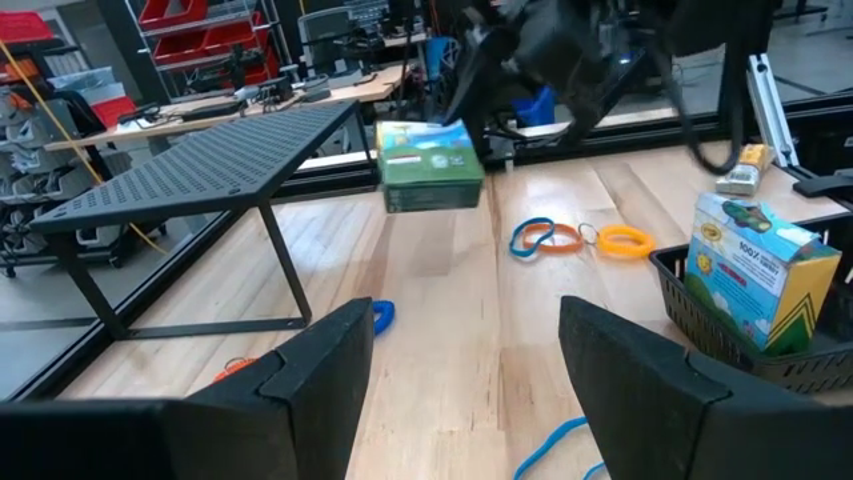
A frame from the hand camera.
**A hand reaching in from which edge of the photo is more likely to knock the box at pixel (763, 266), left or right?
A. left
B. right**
B

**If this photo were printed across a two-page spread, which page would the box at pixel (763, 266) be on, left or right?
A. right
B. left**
A

